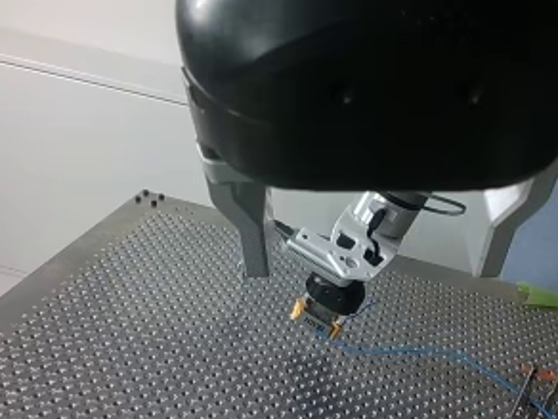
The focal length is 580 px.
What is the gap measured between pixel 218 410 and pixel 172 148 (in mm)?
1023

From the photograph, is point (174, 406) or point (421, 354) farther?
point (421, 354)

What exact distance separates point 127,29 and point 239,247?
3.331 feet

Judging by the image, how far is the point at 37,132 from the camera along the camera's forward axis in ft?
5.448

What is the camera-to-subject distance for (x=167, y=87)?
5.096ft

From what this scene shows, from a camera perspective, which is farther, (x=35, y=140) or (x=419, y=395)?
(x=35, y=140)

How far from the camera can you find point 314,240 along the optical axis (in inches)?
23.83

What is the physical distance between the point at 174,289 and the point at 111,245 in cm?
14.7

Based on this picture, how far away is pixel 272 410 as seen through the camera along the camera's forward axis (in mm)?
652

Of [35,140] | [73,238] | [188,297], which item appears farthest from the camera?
[73,238]

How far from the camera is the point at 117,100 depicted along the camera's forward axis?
1551mm

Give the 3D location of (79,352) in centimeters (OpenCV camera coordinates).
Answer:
(-23.3, 16.8, 69.9)

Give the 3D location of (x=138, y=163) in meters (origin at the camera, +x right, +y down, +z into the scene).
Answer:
(-0.377, -0.123, 1.616)

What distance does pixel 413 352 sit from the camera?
2.537 ft

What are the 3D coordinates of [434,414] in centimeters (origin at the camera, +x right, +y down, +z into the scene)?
(18.6, 24.5, 67.3)

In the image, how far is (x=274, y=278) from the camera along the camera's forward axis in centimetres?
89.3

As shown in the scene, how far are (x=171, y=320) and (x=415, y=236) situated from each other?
0.874 metres

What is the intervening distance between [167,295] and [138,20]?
1.116 m

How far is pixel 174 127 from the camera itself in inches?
60.70

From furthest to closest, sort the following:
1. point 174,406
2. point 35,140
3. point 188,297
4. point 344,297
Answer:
point 35,140
point 188,297
point 344,297
point 174,406

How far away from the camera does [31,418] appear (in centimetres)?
60.7

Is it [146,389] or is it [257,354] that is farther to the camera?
[257,354]

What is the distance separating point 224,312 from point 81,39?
1258 millimetres
